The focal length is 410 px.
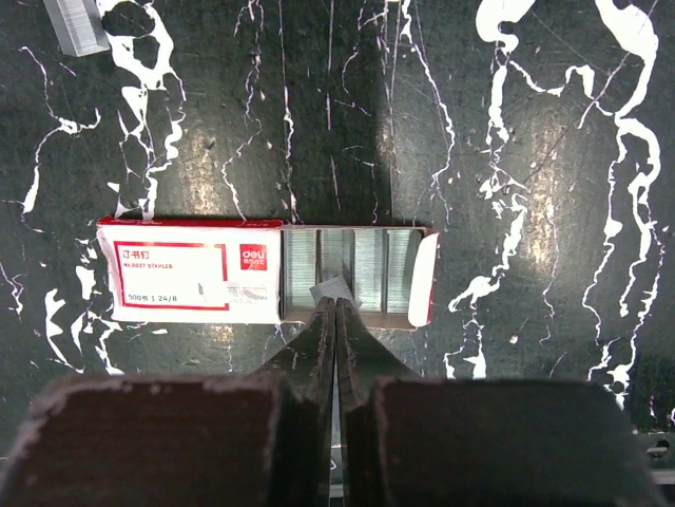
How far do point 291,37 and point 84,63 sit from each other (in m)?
0.07

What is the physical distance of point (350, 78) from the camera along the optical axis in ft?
0.48

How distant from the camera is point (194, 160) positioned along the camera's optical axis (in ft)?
0.51

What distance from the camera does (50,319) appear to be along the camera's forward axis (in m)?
0.17

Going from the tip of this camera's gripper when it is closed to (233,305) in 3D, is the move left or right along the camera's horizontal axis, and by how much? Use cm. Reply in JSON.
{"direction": "left", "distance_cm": 4.0}

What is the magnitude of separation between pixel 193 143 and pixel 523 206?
0.13 m

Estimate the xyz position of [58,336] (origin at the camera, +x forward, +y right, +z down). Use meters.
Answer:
(0.175, -0.122, 0.034)

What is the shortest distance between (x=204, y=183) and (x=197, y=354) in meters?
0.07

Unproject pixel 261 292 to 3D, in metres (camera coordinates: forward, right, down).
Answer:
(0.158, -0.031, 0.013)

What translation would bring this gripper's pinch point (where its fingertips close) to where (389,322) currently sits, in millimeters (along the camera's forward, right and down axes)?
(22, 22, 7)

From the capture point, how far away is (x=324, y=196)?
0.520 feet

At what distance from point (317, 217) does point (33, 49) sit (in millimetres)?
115

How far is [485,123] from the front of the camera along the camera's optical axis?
0.496 feet

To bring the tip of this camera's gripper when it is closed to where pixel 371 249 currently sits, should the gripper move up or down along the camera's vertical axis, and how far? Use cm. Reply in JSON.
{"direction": "up", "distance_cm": 2.3}

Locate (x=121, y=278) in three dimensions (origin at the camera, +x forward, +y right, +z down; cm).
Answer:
(15.7, -8.4, 0.8)

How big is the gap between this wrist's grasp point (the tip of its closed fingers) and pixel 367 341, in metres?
0.05

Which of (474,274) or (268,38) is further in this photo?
(474,274)

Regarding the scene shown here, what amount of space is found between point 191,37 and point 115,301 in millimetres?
102

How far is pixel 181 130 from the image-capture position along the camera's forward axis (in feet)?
0.49

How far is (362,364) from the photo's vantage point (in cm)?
8.7

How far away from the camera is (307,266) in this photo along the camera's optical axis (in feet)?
0.54

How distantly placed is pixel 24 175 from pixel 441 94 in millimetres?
159

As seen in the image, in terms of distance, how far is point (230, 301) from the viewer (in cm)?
15.9

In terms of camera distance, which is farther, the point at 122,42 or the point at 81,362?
the point at 81,362

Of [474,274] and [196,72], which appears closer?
[196,72]
